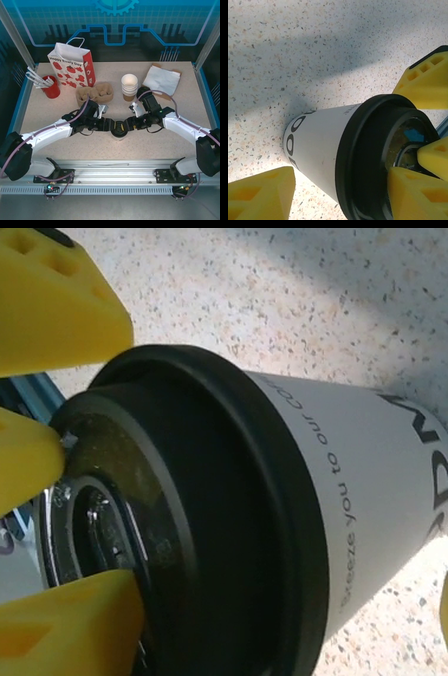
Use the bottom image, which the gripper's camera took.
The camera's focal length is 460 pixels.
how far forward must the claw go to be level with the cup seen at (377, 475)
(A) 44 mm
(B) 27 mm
B
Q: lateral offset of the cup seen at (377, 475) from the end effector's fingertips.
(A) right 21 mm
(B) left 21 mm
A
